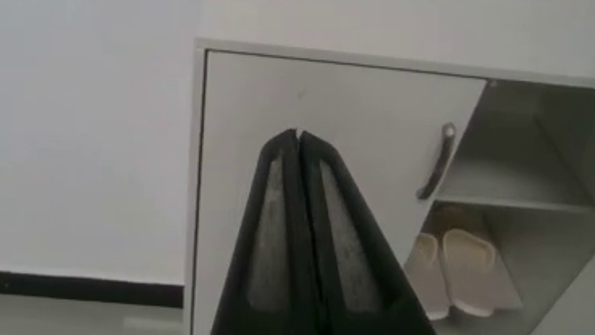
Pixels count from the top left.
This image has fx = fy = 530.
### Pixel [594, 313] to the shelf near [523, 185], how far? No need to be exact. Spell it out.
One hundred sixteen millimetres.

### Distance of the pale slippers near [463, 271] from the lens? No need to be exact. Spell it out.
Five hundred twenty-nine millimetres.

### Estimate the distance between the camera and the shelf near [523, 185]. No need to be exact. Spell it out.
Four hundred forty-nine millimetres.

### how far is it pixel [47, 151] to the pale slippers near [463, 271]
No need to be exact. Spell it out.
Four hundred thirty-six millimetres.

### Tell me how far into the scene pixel [594, 313] sits, measured from the camera. No need to be exact. Spell it out.
Four hundred forty-two millimetres.

### Based on this photo, what's the distance between pixel [571, 258] and pixel [97, 330]? No need to be exact. Spell it out.
Five hundred thirty-one millimetres.

### What distance separates pixel [47, 151] from the camera? No need to be exact. Spell it out.
Five hundred twenty-four millimetres.

### At what distance from the camera does pixel [481, 322] appear? No need to be exact. Spell it out.
Five hundred ninety-nine millimetres.

